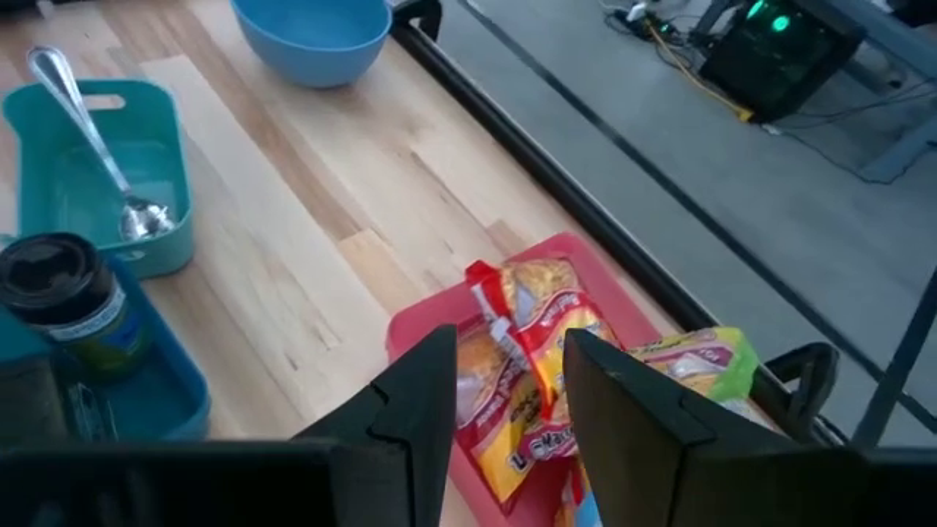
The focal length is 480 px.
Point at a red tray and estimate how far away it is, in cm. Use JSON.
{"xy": [450, 308], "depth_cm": 33.8}
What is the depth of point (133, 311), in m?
0.282
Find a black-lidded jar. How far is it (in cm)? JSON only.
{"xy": [63, 294], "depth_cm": 23.0}
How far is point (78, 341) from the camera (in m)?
0.255
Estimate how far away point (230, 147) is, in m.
0.431
